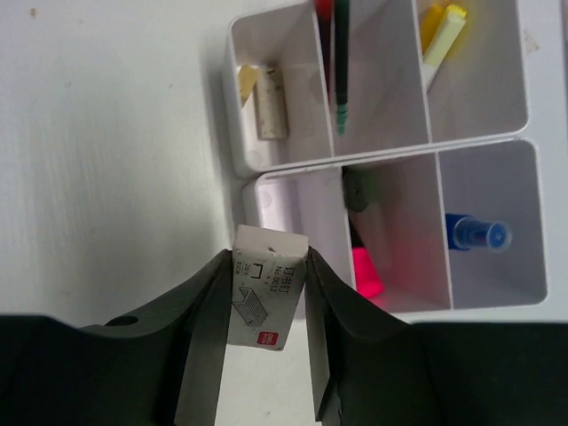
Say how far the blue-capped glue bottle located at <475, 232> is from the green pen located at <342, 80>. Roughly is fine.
approx 13 cm
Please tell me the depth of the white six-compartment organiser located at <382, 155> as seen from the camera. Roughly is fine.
Depth: 20 cm.
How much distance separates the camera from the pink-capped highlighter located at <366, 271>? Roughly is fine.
Its depth is about 24 cm.
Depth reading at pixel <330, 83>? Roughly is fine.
Maybe 24 cm.
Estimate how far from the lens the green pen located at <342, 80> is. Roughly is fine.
23 cm or so.
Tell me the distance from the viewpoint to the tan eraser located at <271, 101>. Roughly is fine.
Approximately 28 cm.
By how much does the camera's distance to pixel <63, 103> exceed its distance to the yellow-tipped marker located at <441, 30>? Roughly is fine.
Depth difference is 4 cm.
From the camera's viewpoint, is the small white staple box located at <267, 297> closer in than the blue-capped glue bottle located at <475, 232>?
yes
